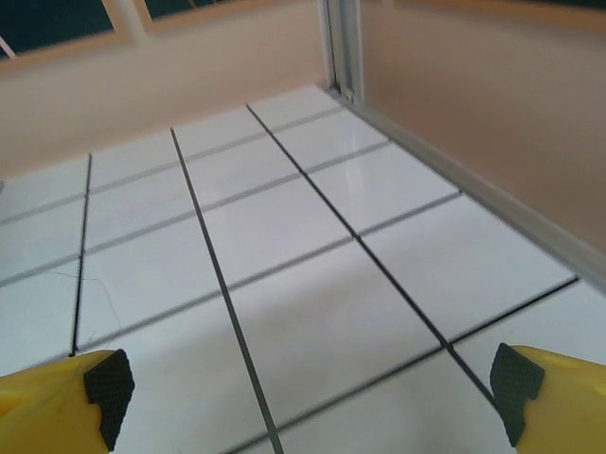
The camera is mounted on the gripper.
Need to know the nearer one: the spot at (160, 170) or the spot at (493, 84).
The spot at (493, 84)

Need to know the nearer one: the spot at (587, 349) or the spot at (270, 44).
The spot at (587, 349)

Estimate the camera's range to the spot at (456, 293).
223 mm

Estimate how far from the lens the spot at (223, 289) is.
254 mm

